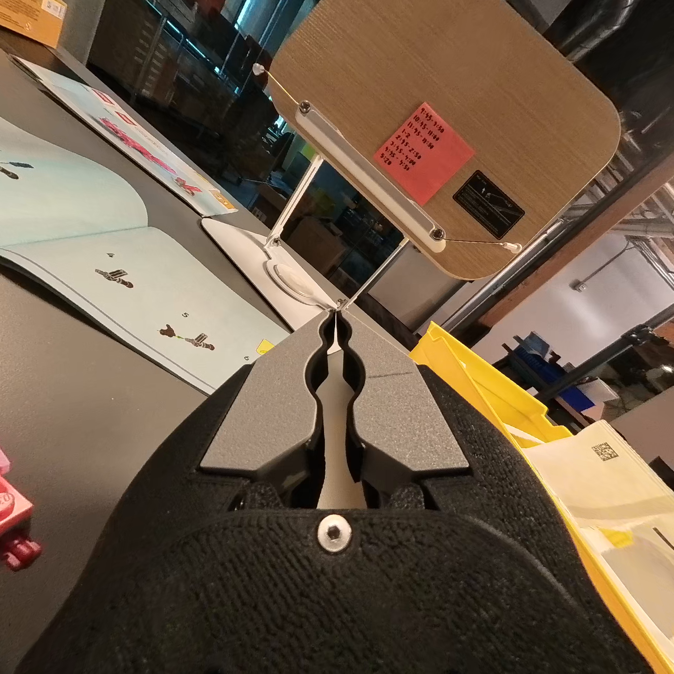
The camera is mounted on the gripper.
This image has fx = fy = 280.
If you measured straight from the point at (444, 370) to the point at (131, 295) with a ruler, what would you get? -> 0.24 m
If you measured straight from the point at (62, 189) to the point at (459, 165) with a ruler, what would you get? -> 0.34 m
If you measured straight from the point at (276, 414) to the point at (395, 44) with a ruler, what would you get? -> 0.41 m
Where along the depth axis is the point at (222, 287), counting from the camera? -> 0.26 m
